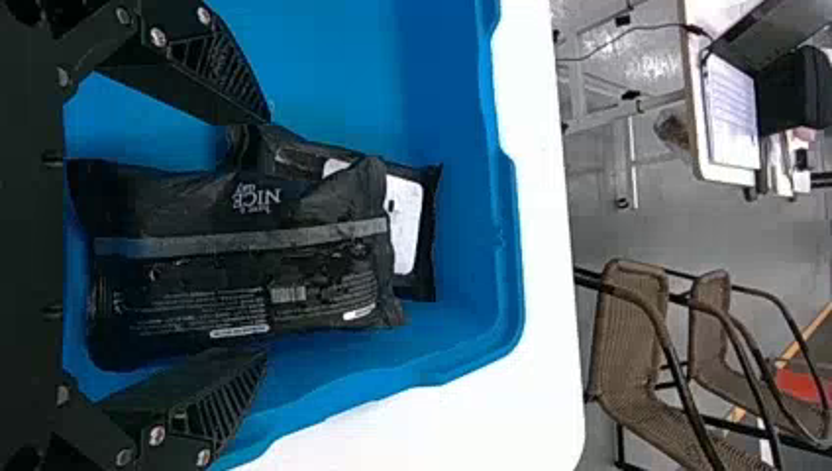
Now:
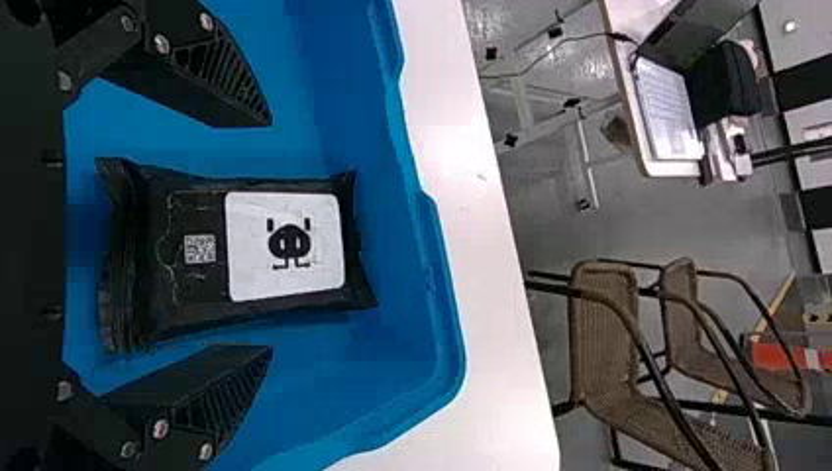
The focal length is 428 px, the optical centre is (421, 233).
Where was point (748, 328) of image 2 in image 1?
[775, 353]
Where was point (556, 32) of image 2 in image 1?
[624, 20]
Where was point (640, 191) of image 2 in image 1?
[683, 197]
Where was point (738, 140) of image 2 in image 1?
[801, 155]
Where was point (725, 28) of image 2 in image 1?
[809, 32]
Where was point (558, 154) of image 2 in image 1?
[603, 148]
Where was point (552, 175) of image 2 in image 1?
[594, 170]
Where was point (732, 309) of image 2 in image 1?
[763, 330]
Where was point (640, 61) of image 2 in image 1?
[712, 58]
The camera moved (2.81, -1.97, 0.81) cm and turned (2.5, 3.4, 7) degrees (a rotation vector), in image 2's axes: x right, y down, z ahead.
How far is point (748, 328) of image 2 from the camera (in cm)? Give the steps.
In image 1: (775, 353)
Lens distortion: small
With the camera's turn undone = (775, 353) rotated by (-2.5, -3.4, -7) degrees = (750, 326)
Disparity in x = 750 − 748 = 2 px, too small to triangulate
Estimated depth ≈ 407.0 cm
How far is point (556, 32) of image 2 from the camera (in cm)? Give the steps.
In image 1: (624, 20)
Lens distortion: small
With the camera's turn undone = (624, 20) rotated by (-2.5, -3.4, -7) degrees = (565, 27)
Disparity in x = 565 − 556 = 9 px, too small to triangulate
Estimated depth ≈ 113.9 cm
